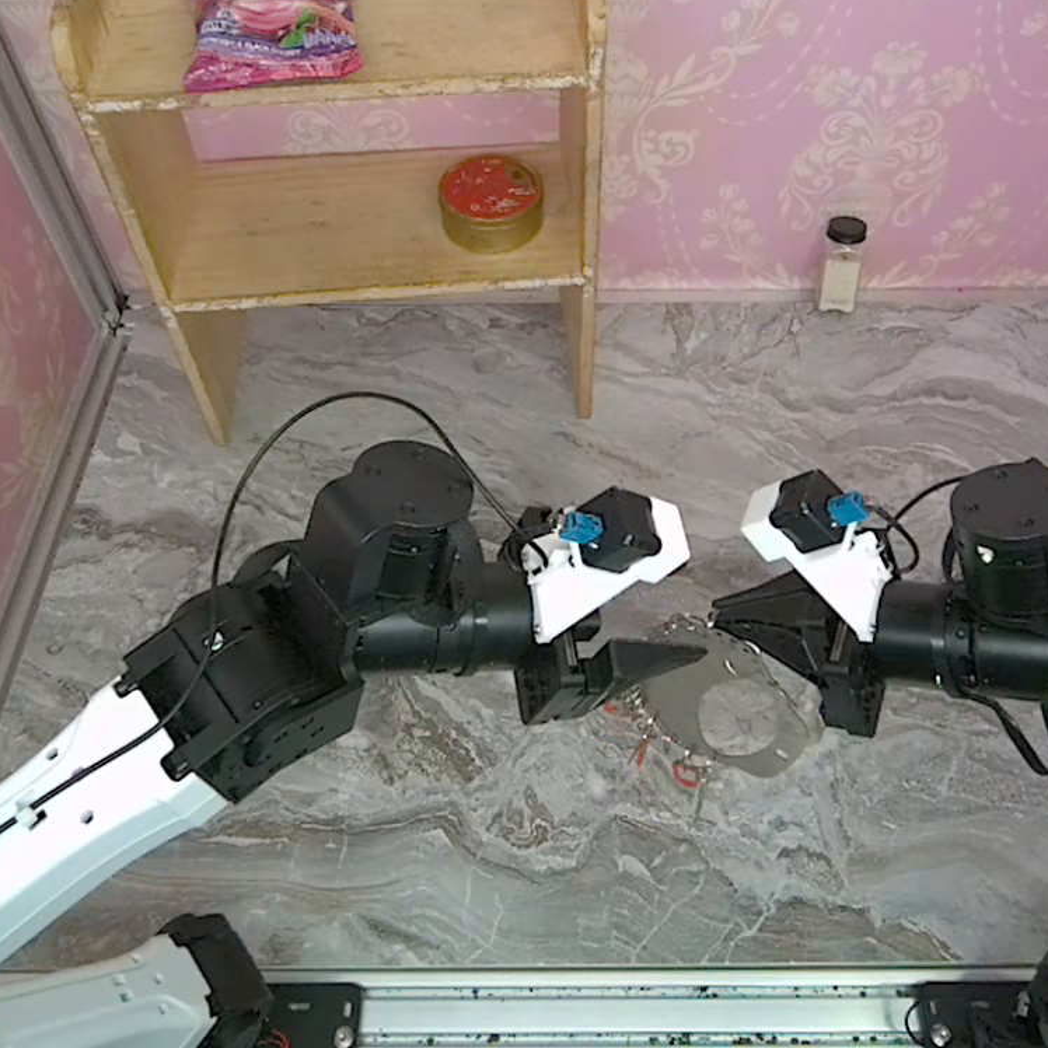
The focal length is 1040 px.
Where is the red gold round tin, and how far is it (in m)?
(489, 206), 0.965 m
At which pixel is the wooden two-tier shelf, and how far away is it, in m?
(222, 240), 0.990 m
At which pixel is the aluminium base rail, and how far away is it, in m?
(366, 1036), 0.765 m
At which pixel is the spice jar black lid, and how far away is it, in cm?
(844, 234), 117.3 cm
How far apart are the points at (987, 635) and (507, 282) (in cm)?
55.1
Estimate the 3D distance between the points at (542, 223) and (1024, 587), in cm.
62.4
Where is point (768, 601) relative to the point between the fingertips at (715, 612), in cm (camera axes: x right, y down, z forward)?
2.4, -1.5, -4.1
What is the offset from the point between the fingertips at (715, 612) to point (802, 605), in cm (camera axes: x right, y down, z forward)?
3.8, -1.7, -6.4
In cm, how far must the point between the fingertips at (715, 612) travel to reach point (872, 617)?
10.8
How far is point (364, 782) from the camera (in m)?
0.870
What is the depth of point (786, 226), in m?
1.194
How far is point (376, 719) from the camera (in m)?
0.905
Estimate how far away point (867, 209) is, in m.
1.179
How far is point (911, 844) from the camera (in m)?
0.838
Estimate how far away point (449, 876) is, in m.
0.826
